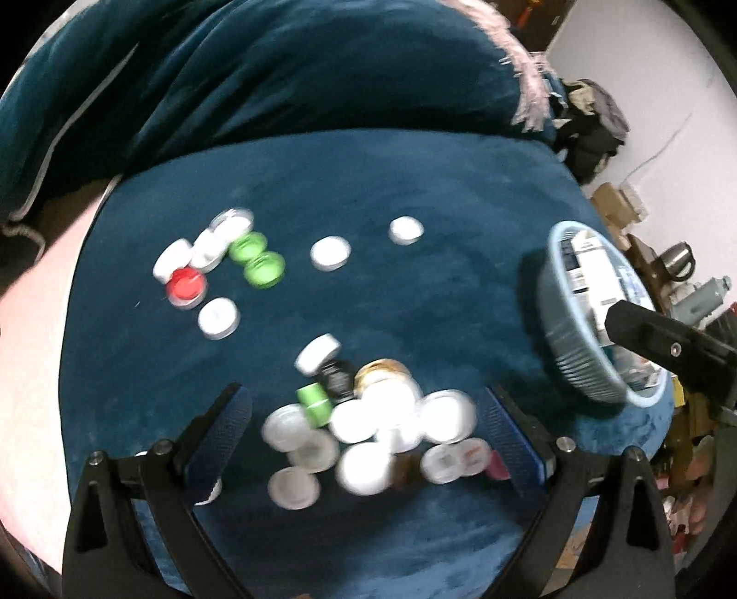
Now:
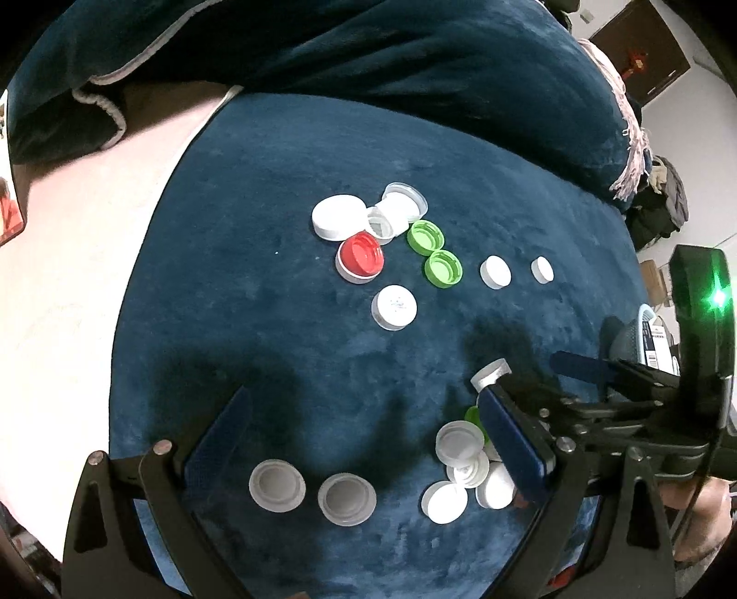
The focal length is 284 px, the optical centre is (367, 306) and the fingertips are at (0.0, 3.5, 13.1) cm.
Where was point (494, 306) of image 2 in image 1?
[331, 286]
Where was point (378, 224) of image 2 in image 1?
[205, 254]
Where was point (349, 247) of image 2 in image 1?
[173, 282]
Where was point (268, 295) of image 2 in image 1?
[134, 337]
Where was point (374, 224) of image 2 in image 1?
[202, 255]
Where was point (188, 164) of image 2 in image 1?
[84, 257]
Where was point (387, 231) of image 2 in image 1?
[212, 257]
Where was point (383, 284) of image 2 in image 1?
[206, 302]
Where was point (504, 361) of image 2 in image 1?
[329, 337]
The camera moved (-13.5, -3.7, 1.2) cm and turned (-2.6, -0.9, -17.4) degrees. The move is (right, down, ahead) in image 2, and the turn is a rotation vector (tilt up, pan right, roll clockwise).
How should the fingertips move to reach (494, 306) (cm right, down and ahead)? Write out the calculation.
In image 1: (331, 286)
Lens distortion: small
Without the rotation = (331, 286) rotated by (2.6, 0.9, 17.4) degrees = (345, 264)
Shift in x = 345 - 494 = -149 px
Pixels from centre = 345 - 367 = -22 px
Depth = (focal length * move right - pixels from centre * move ahead) / shift = (284 * (-13.5) - (-22) * 1.2) / (-149) = (-3834 - (-26.4)) / (-149) = -3807.6 / (-149) = 25.6 cm
Right of the camera ≈ 12.2 cm
Down from the camera ≈ 0.0 cm
Offset = (right, down, depth) - fingertips = (12.2, 0.0, 25.6) - (0.0, 3.5, 13.1) = (12.2, -3.5, 12.5) cm
Between the fingers? no
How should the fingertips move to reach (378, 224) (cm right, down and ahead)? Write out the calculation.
In image 1: (205, 254)
Lens distortion: too large to triangulate
Depth by eye ≈ 21.5 cm
Right of the camera ≈ 0.9 cm
Down from the camera ≈ -6.4 cm
Offset = (right, down, depth) - fingertips = (0.9, -6.4, 21.5) - (0.0, 3.5, 13.1) = (0.9, -9.9, 8.4) cm
Between the fingers? no
